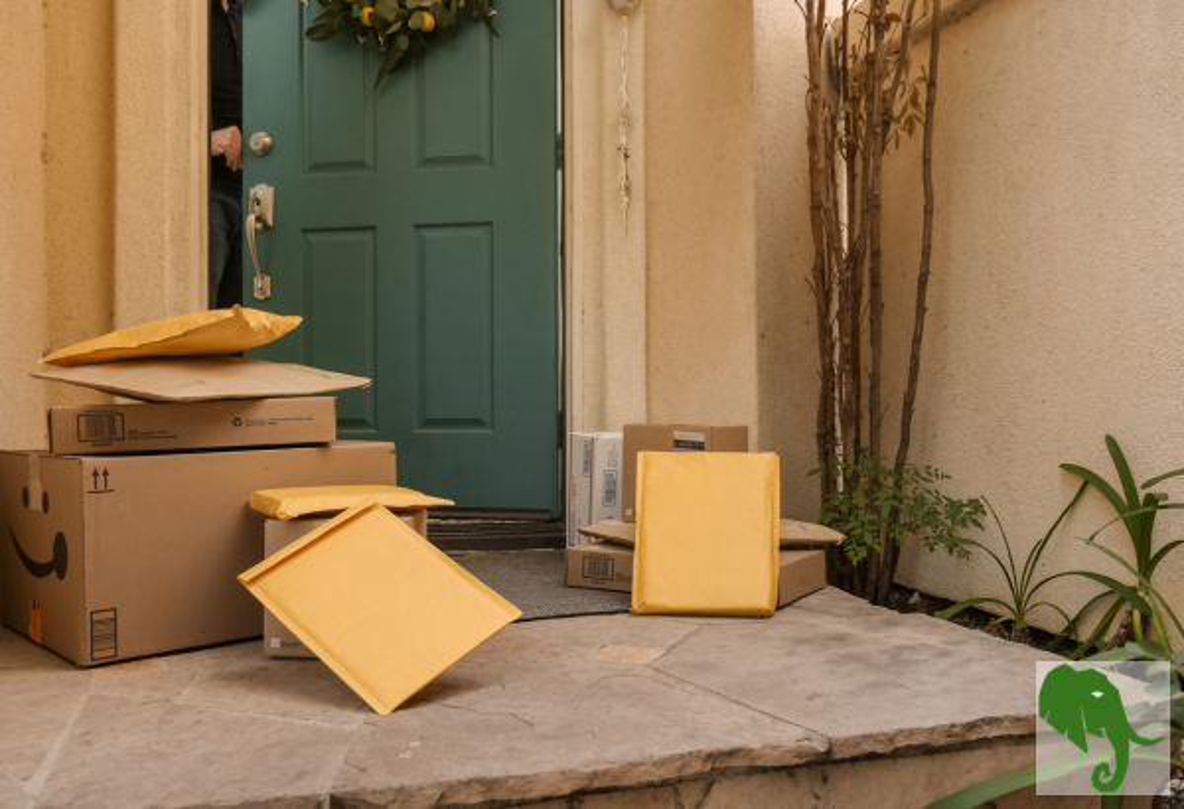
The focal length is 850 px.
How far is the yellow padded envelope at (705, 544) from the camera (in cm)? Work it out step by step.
Opposite edges: (705, 451), (705, 615)
True span ≈ 32.9 cm
Span in the image = 615 − 451 = 164 px
Depth = focal length × true span / span in the image = 850 × 32.9 / 164 = 170.5 cm
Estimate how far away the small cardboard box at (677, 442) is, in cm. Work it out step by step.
Opposite edges: (622, 448), (748, 448)
True span ≈ 29.7 cm
Span in the image = 748 − 622 = 126 px
Depth = focal length × true span / span in the image = 850 × 29.7 / 126 = 200.4 cm
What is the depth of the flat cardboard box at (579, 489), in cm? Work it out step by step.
Opposite edges: (581, 431), (577, 544)
True span ≈ 29.7 cm
Span in the image = √((581 − 577)² + (544 − 431)²) = 113 px
Depth = focal length × true span / span in the image = 850 × 29.7 / 113 = 223.4 cm
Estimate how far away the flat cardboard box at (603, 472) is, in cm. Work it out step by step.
Opposite edges: (607, 431), (605, 519)
True span ≈ 22.7 cm
Span in the image = √((607 − 605)² + (519 − 431)²) = 88 px
Depth = focal length × true span / span in the image = 850 × 22.7 / 88 = 219.3 cm
